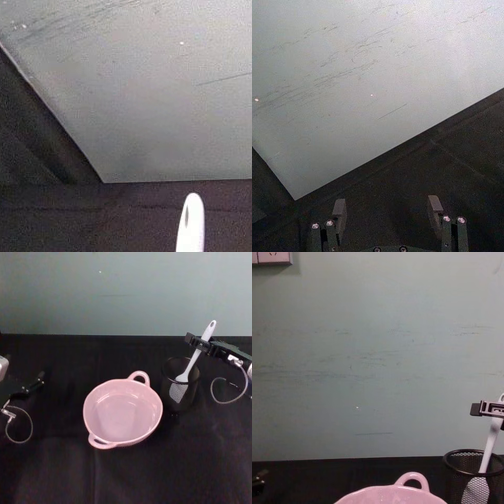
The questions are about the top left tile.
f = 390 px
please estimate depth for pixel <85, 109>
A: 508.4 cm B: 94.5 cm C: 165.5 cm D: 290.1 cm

B

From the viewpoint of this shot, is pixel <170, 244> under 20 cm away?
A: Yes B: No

B

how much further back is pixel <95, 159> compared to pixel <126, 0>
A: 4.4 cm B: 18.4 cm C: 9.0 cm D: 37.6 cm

D

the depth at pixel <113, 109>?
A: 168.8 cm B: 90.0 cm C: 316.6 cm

B

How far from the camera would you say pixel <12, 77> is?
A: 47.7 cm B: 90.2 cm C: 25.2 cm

B

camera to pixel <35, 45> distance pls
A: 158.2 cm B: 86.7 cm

B

